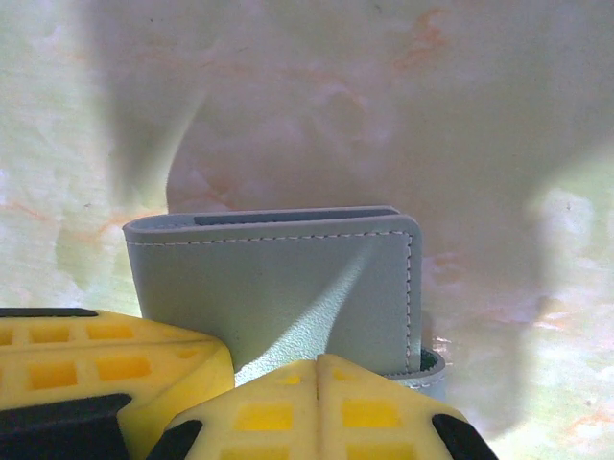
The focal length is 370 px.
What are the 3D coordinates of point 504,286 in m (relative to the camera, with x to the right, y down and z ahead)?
(0.053, 0.015, 0.101)

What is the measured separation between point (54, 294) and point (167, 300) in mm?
56

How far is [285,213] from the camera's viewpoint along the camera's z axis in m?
0.099

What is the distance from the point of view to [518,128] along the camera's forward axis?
8.9 centimetres

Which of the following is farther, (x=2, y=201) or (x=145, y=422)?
(x=2, y=201)

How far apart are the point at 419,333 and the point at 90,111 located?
0.107m

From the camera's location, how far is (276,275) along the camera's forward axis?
0.090 metres

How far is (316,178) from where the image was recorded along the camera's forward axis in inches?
3.94

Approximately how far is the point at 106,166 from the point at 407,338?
9.6 centimetres

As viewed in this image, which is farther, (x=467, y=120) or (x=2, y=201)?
(x=2, y=201)

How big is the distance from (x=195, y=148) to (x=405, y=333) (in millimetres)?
74

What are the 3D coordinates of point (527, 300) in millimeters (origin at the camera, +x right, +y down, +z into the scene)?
(59, 19, 101)

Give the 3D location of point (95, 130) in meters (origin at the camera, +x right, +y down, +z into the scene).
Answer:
(-0.061, -0.028, 0.105)

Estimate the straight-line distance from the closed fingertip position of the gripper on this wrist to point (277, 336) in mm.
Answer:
14

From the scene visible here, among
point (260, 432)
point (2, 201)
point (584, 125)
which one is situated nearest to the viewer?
point (260, 432)

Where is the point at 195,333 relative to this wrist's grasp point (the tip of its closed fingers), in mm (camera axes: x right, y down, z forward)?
(-31, -10, 4)

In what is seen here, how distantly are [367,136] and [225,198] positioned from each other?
0.042 meters

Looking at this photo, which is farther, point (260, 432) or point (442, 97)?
point (442, 97)

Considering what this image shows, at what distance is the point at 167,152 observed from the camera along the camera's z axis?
10.4cm

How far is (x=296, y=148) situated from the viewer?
0.323 ft

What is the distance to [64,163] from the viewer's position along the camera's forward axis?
0.359ft

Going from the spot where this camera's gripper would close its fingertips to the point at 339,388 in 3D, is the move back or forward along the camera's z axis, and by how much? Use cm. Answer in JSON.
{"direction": "back", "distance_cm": 2.0}

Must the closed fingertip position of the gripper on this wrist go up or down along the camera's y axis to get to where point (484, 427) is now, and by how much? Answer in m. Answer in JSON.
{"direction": "down", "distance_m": 0.025}

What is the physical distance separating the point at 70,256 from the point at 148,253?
0.043 meters

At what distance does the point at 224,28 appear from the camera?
9.3 cm

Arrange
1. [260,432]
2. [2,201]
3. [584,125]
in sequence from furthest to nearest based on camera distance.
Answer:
[2,201], [584,125], [260,432]

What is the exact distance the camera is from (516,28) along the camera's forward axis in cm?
8.4
